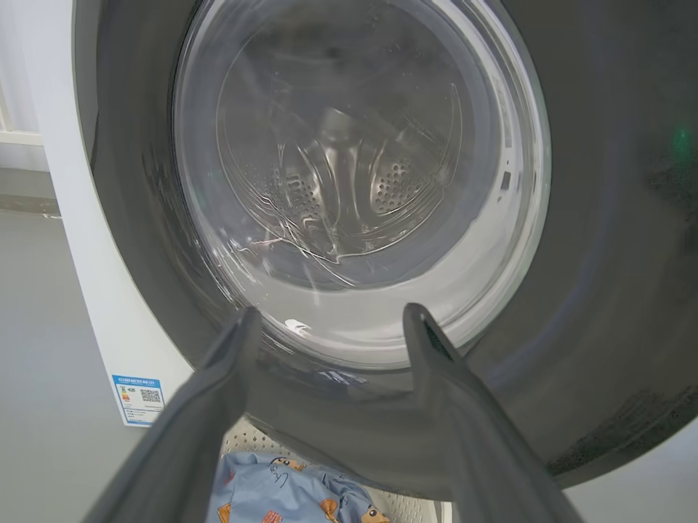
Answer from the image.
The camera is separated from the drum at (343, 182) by 406 mm.
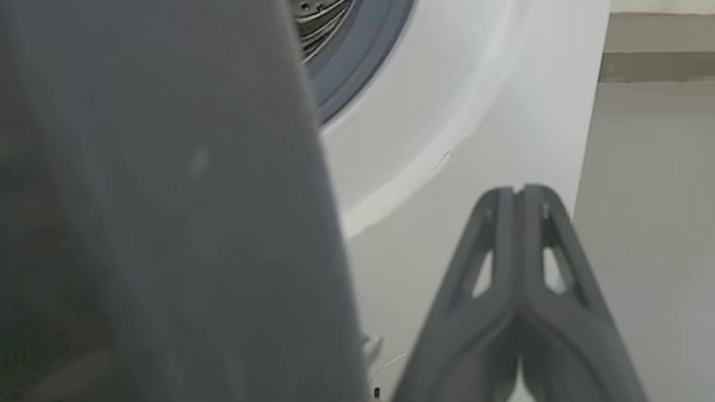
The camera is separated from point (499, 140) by 463 mm.
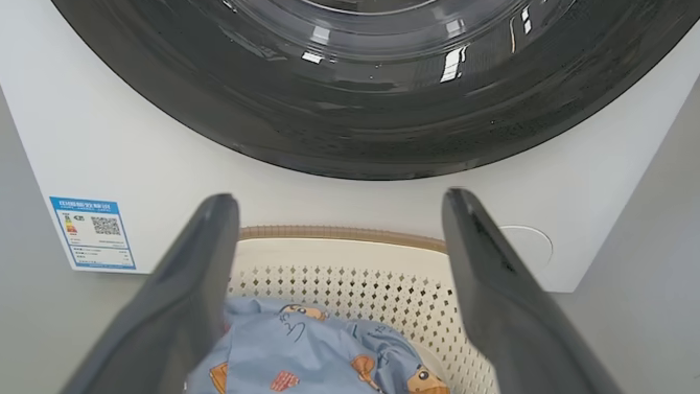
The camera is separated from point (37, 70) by 403 mm.
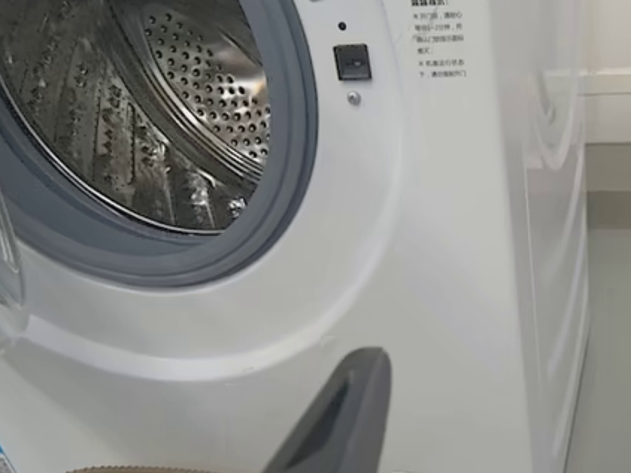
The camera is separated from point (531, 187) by 503 mm.
